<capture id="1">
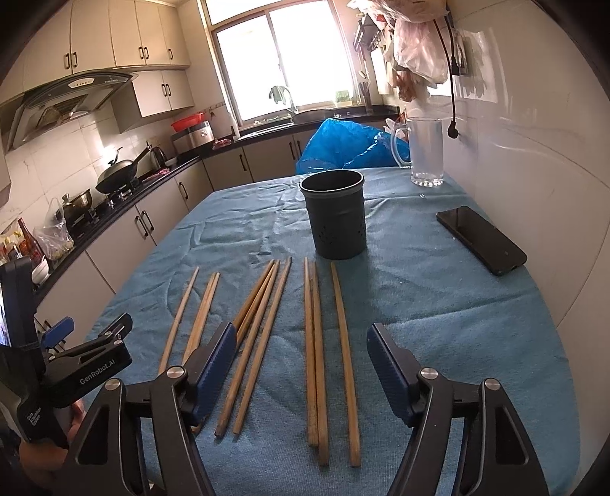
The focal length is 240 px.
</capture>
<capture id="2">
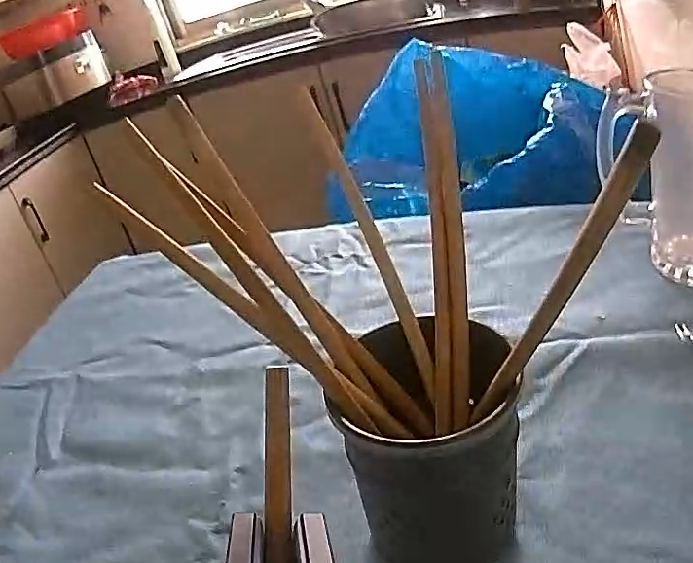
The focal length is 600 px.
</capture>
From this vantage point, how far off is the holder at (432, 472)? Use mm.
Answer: approximately 212 mm
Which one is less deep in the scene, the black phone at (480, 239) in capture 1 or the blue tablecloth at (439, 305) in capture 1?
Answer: the blue tablecloth
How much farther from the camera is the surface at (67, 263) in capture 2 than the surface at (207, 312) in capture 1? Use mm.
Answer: 1208 mm
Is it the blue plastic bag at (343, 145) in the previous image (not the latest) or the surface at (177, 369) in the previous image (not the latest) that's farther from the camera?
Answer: the blue plastic bag at (343, 145) in the previous image (not the latest)
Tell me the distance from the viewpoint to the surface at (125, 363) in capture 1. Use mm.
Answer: approximately 127 mm
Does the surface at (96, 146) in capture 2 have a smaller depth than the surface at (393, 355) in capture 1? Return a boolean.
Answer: false
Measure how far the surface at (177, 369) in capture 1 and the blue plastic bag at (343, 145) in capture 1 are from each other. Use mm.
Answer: approximately 889 mm
